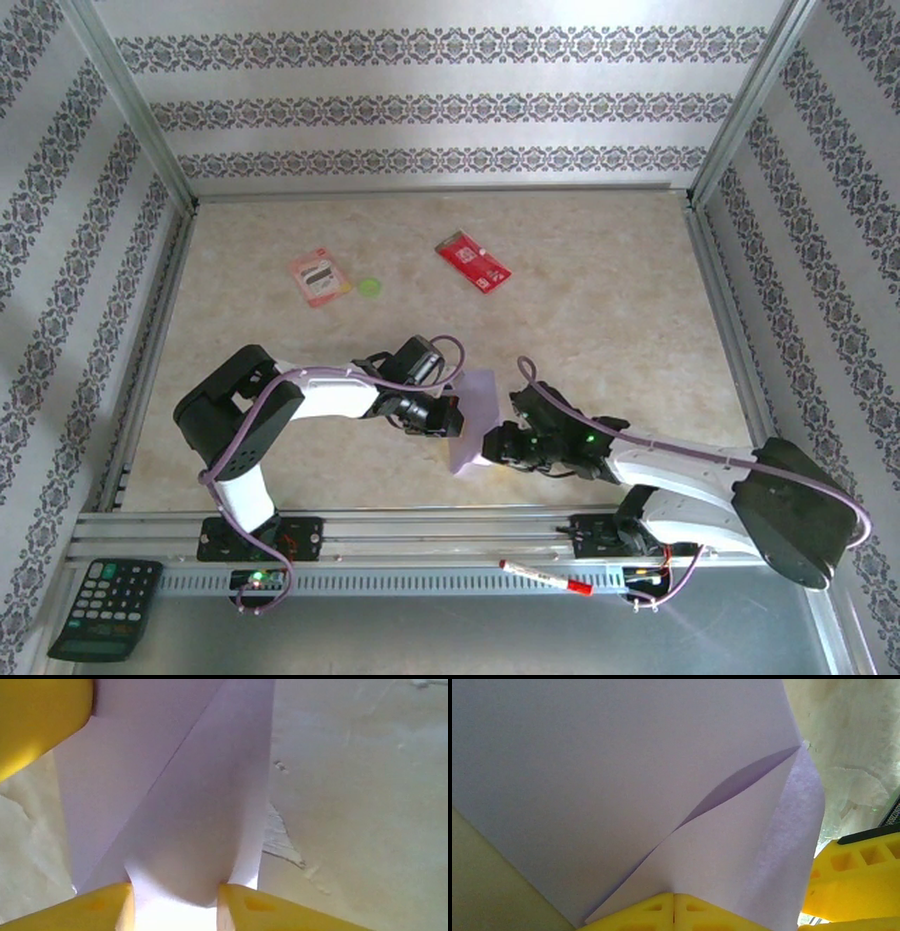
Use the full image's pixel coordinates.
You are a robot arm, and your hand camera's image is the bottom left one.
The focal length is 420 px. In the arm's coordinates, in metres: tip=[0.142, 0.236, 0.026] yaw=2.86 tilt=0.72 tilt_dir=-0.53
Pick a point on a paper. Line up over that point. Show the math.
Paper: at (174, 701)
Where the gripper would land: (215, 874)
Error right in the picture: about -0.014 m
Error up in the picture: about 0.042 m
Picture right, in the arm's axes = (cos(yaw), sin(yaw)) = (cos(2.86), sin(2.86)) = (-0.961, 0.278)
Picture up, in the arm's axes = (-sin(yaw), cos(yaw)) = (-0.278, -0.961)
Move = error right * picture right + error up * picture up = -0.014 * (-0.961, 0.278) + 0.042 * (-0.278, -0.961) = (0.002, -0.044) m
Target = tip + move = (0.142, 0.236) + (0.002, -0.044) = (0.144, 0.192) m
Length of the move = sqrt(0.002^2 + (-0.044)^2) = 0.044 m
Already lined up (within 0.02 m)? 0.044 >= 0.02, so no
